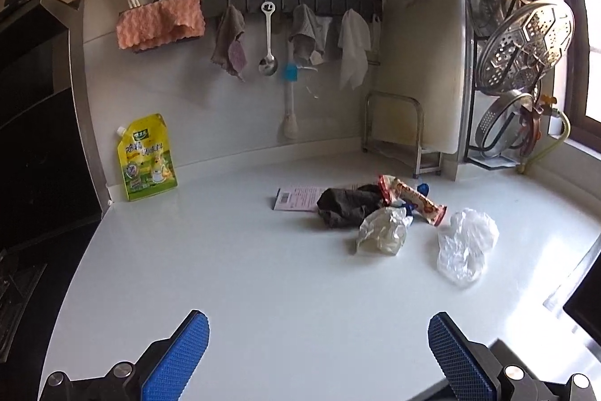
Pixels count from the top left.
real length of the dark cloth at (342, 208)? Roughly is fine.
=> 9 centimeters.
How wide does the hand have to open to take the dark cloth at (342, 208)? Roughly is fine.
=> 5 centimeters.
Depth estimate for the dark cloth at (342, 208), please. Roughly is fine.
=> 38 centimeters.
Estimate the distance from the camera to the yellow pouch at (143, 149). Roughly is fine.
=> 50 centimeters.
